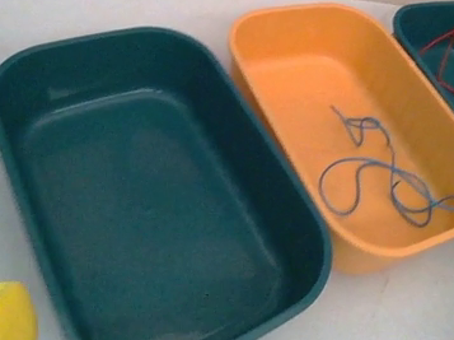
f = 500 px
the orange bin near <288, 70> distance from fingertips:
41 cm
sideways alignment to the empty teal bin near <33, 64>:
left 17 cm
